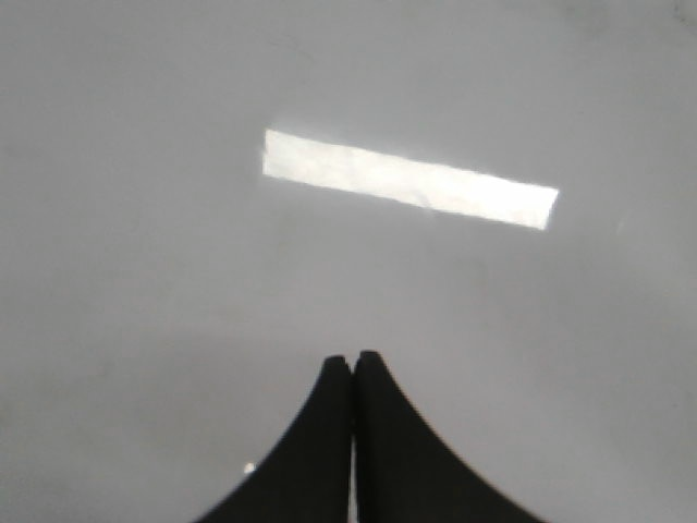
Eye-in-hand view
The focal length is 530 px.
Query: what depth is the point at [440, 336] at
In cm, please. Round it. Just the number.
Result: 20
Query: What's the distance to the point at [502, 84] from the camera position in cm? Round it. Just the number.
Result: 24
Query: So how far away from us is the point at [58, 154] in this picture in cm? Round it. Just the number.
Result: 22
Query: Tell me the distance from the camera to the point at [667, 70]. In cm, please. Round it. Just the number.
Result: 25
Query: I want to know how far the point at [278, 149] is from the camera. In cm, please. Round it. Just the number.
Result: 22
